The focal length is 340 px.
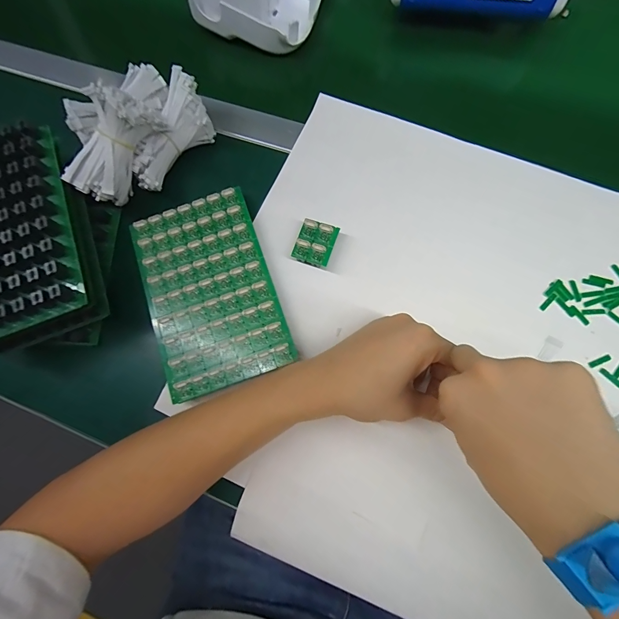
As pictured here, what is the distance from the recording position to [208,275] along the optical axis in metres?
0.335

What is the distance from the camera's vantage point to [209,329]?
1.062ft

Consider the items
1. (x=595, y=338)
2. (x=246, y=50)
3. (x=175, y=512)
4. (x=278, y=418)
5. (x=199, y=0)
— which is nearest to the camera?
(x=278, y=418)

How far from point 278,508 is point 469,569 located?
0.570 ft

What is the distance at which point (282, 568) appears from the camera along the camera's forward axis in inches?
16.80

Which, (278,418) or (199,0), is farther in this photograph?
(199,0)

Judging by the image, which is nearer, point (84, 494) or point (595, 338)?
point (84, 494)

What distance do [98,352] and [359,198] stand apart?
0.319m

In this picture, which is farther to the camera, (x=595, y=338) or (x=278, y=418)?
(x=595, y=338)

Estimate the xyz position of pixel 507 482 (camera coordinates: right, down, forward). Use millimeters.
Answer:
(106, 93, 184)

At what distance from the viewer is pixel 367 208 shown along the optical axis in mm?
385

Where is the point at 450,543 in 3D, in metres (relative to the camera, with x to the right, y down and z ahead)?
(0.124, 0.206, 0.302)

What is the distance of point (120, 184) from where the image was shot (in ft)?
1.096

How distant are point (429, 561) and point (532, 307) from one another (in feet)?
0.815

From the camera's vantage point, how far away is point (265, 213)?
366 millimetres

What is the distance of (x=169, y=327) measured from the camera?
12.88 inches

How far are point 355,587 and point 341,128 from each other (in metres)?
0.455

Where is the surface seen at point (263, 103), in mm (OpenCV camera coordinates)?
(-69, -310, 516)

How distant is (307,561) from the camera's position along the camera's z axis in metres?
0.304

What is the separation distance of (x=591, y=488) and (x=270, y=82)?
0.558 m

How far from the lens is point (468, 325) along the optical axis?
1.101 feet

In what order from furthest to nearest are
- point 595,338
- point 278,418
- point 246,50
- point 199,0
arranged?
point 246,50 > point 199,0 > point 595,338 > point 278,418

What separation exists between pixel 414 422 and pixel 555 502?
0.480 feet
